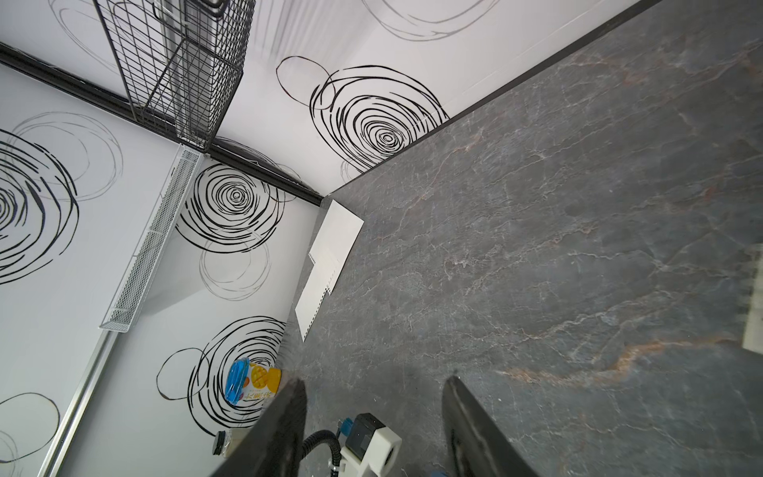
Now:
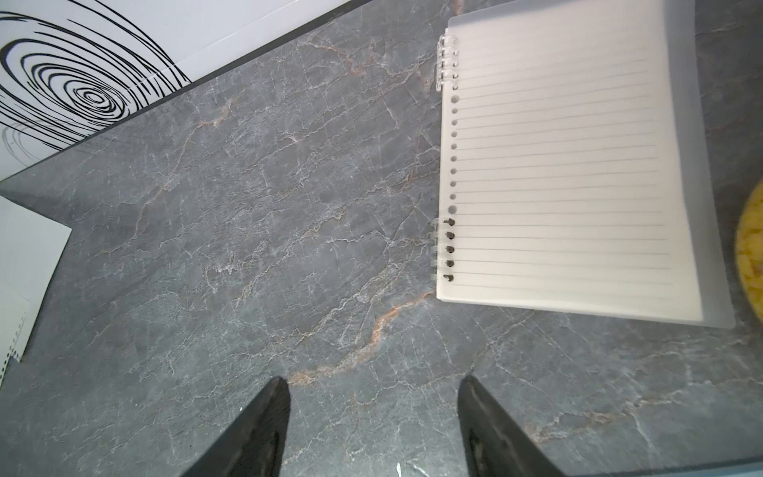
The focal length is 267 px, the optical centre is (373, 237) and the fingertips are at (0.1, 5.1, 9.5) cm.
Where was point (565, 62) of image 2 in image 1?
out of view
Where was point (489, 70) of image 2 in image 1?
out of view
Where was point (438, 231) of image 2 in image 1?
[757, 261]
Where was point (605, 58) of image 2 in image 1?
out of view
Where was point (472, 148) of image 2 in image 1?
out of view
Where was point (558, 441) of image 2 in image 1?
out of view
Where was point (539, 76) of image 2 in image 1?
out of view
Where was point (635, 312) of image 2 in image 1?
out of view
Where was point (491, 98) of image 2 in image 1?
out of view
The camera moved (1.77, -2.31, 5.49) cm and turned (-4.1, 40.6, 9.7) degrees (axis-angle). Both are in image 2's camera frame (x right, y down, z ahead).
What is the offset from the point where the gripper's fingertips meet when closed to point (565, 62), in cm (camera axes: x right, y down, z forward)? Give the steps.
In image 1: out of view, so can't triangulate
Depth ≈ 19.1 cm
Right of the camera ≈ 13.8 cm
Down from the camera ≈ -11.7 cm
Offset = (right, down, depth) − fingertips = (13.8, -11.7, 19.1) − (0.1, 5.1, 9.5) = (13.7, -16.8, 9.6) cm
Between the fingers? no
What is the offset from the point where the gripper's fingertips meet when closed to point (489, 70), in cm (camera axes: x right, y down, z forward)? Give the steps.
In image 1: out of view, so can't triangulate
Depth ≈ 20.8 cm
Right of the camera ≈ 9.1 cm
Down from the camera ≈ -12.1 cm
Offset = (right, down, depth) − fingertips = (9.1, -12.1, 20.8) − (0.1, 5.1, 9.5) = (9.0, -17.2, 11.3) cm
Between the fingers? no
